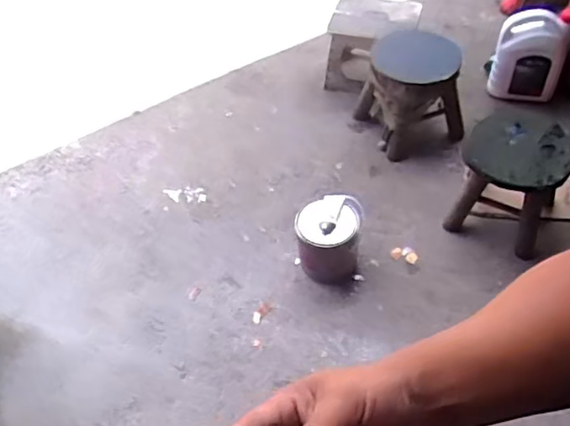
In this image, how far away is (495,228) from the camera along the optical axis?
1.754 metres

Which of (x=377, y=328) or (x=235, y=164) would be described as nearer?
(x=377, y=328)

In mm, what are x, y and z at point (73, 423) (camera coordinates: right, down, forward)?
(-481, 479, 1428)

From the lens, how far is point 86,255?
1.757 meters

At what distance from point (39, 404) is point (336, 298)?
0.749 metres

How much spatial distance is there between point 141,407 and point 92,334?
24.6cm

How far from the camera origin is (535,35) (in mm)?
1982

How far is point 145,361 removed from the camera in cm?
152.4

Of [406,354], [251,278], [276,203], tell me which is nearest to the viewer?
[406,354]

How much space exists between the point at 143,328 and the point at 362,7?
1.259 meters

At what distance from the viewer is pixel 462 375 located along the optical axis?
0.388 metres

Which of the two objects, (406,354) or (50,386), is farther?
(50,386)

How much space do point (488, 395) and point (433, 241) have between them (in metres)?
1.338

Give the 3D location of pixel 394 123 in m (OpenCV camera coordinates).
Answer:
(0.329, -0.269, 1.871)

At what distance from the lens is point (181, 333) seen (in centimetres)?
155.2

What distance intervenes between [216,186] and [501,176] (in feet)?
2.714

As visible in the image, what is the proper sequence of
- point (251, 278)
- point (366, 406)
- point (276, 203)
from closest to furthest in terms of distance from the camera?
1. point (366, 406)
2. point (251, 278)
3. point (276, 203)

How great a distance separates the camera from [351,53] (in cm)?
211.4

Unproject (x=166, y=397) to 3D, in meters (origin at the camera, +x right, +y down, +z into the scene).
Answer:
(-0.280, 0.435, 1.469)

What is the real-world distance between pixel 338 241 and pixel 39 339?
0.786 m

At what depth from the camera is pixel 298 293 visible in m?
1.610

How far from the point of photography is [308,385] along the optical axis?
1.176 ft

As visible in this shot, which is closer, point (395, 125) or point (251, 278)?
point (251, 278)
